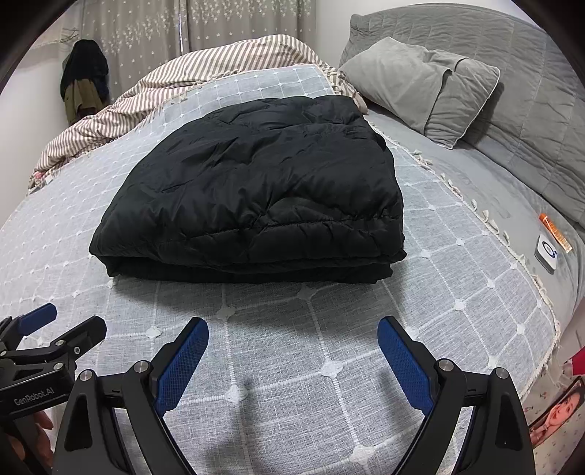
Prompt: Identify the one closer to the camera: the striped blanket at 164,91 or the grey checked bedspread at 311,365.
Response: grey checked bedspread

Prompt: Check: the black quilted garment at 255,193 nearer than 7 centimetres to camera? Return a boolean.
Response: false

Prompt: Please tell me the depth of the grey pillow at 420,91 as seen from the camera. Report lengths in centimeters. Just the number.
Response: 50.4

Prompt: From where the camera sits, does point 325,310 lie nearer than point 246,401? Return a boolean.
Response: false

